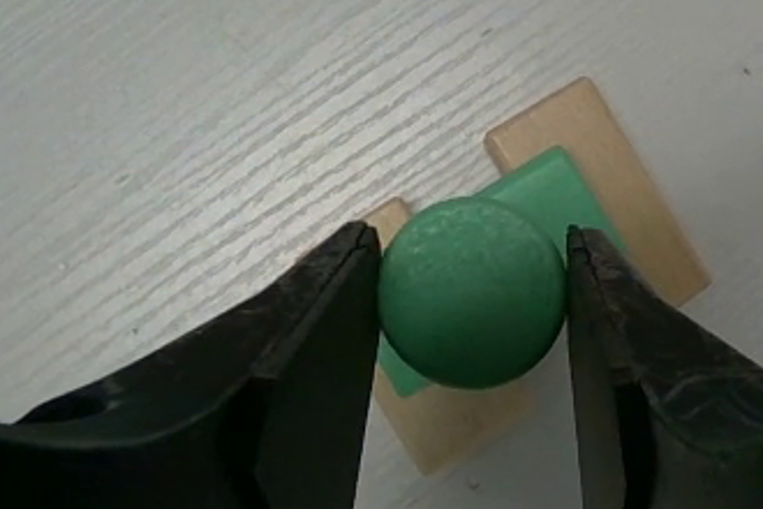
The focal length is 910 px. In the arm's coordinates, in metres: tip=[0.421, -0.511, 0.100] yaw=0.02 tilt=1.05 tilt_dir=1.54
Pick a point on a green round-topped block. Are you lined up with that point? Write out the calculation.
Green round-topped block: pixel (472, 274)
Spot straight below the gripper: (472, 247)
Offset right in the picture ≈ -0.001 m
Offset up in the picture ≈ -0.005 m
Picture right, in the arm's axes = (cos(yaw), sin(yaw)) = (cos(0.02), sin(0.02)) = (1.000, 0.020)
Picture up, in the arm's axes = (-sin(yaw), cos(yaw)) = (-0.020, 1.000)
Move = offset right * picture right + offset up * picture up = -0.001 * (1.000, 0.020) + (-0.005) * (-0.020, 1.000) = (-0.001, -0.005) m
Goal = tip + move = (0.421, -0.511) + (-0.001, -0.005) = (0.420, -0.516) m
Distance to move = sqrt((-0.001)^2 + (-0.005)^2) = 0.005 m
Lined up (within 0.02 m)? 0.005 < 0.02, so yes
